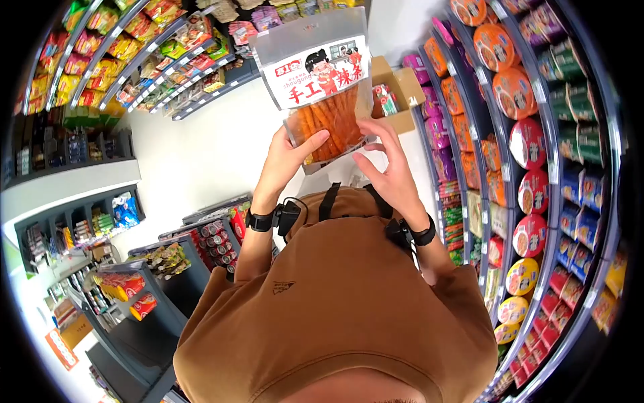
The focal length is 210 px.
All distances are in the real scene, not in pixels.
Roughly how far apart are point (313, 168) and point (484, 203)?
0.959 meters

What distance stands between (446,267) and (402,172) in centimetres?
23.4

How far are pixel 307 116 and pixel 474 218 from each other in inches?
44.70

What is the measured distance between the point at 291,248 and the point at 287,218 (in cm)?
5.4

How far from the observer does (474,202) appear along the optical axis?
90.4 centimetres

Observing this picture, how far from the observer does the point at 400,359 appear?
0.148m

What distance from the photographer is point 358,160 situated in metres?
0.305

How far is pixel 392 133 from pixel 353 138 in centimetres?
7.2

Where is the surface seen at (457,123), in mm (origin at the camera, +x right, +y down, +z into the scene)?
(745, -414, 872)

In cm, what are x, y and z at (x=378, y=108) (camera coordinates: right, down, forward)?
(38.5, -58.4, 118.9)

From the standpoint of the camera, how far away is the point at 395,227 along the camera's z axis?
0.359 meters

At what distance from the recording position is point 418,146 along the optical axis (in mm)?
1422

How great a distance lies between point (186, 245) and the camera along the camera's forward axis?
0.837m

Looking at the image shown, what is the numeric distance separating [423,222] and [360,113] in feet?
0.691

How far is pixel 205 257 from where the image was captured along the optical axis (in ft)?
4.012

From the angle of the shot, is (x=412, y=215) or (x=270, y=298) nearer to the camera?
(x=270, y=298)

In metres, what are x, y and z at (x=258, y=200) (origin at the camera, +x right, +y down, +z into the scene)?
(-0.097, -0.001, 0.329)

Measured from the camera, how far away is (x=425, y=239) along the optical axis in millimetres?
322

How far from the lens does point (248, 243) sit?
374 millimetres
